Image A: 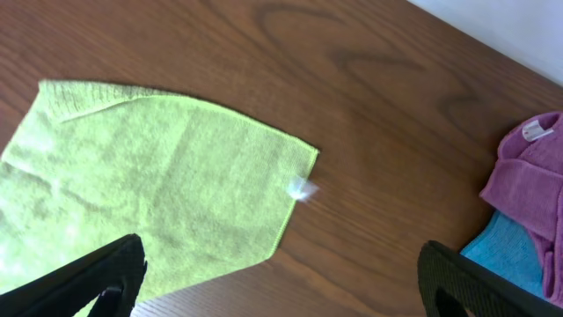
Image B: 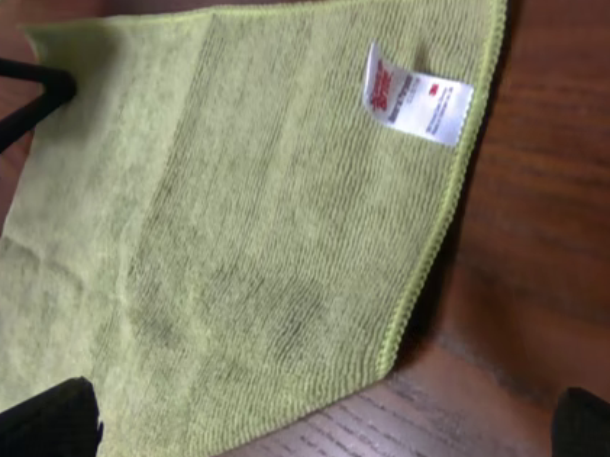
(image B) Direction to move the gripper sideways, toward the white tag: right.
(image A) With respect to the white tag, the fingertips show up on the left side of the frame.
